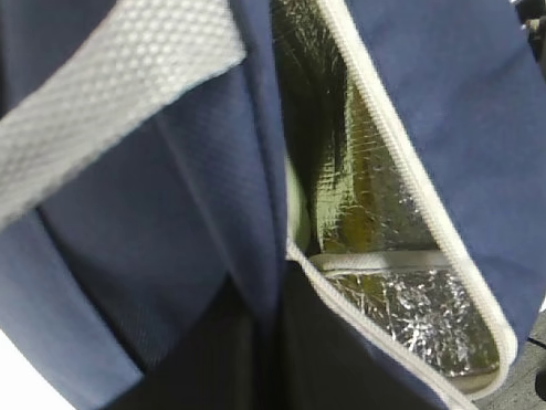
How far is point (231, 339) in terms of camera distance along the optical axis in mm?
85

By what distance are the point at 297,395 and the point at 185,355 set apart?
0.68 inches

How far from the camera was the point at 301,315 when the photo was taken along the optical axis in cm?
9.4

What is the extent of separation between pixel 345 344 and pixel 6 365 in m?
0.272

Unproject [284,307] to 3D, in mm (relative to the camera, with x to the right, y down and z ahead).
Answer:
(2, 18, 97)

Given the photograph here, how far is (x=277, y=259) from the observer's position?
10.2cm

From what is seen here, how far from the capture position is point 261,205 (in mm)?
97

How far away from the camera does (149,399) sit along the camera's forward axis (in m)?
0.067

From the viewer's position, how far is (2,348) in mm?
298

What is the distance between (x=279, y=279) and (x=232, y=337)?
0.82 inches

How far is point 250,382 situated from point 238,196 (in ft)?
0.112

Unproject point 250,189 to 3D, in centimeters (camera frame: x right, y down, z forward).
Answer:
(-0.4, -0.3, 9.7)

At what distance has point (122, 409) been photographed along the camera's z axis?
64 millimetres

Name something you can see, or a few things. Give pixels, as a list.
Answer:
- grey handle (71, 112)

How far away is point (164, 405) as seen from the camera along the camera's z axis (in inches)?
2.57
